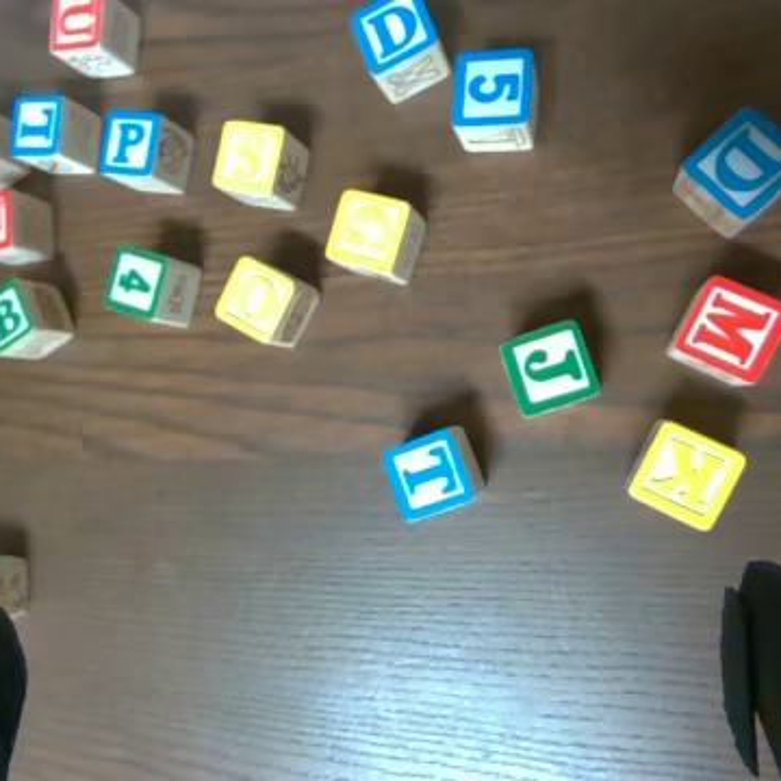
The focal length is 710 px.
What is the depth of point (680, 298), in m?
0.28
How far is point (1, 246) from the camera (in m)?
0.35
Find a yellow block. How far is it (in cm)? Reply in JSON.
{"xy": [252, 306], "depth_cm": 30.5}
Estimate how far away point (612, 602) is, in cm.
28.3
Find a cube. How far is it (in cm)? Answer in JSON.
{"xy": [497, 77], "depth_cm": 27.3}
